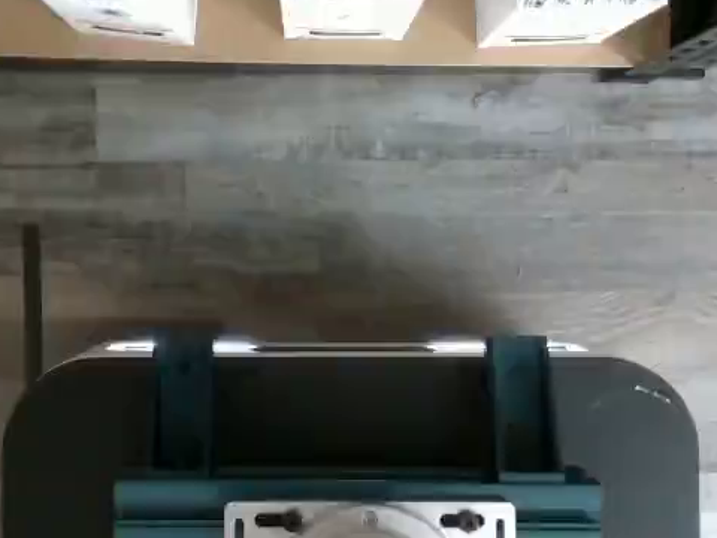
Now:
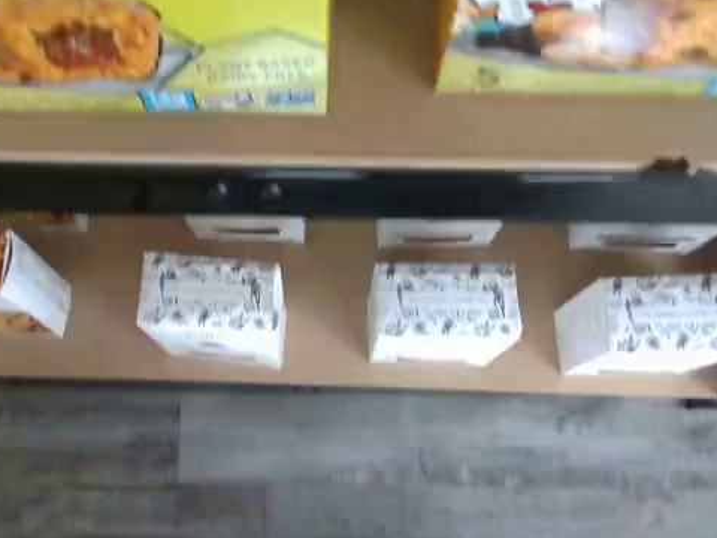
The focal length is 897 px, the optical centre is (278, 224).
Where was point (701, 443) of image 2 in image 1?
[614, 115]
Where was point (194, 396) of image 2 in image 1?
[109, 78]
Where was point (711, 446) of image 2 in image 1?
[624, 118]
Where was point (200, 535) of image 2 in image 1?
[122, 211]
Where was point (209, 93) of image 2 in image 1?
out of view
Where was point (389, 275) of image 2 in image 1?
out of view
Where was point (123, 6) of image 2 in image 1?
out of view
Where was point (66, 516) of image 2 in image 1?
out of view
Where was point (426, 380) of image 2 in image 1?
[342, 55]
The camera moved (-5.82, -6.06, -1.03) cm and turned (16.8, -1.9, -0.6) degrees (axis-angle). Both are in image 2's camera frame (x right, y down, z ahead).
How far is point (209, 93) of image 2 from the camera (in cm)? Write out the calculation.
Match in image 1: out of view, so can't triangulate
Depth by eye: about 31.3 cm
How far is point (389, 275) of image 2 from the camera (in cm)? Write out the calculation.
Match in image 1: out of view, so can't triangulate
Depth by eye: about 78.6 cm
